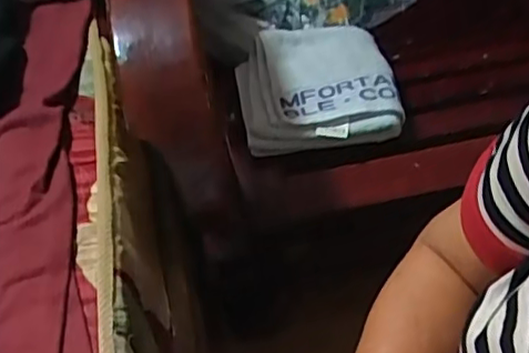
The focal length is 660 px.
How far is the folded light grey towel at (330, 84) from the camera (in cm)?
78.0
